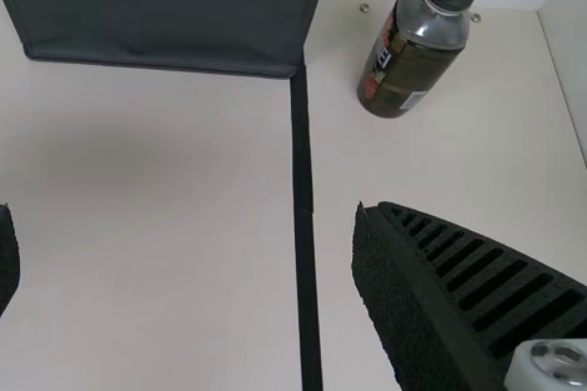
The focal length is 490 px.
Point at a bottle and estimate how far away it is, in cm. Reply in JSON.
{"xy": [424, 36], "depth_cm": 42.6}
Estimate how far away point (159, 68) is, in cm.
53.5
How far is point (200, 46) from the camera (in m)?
0.514
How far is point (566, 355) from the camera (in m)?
0.062
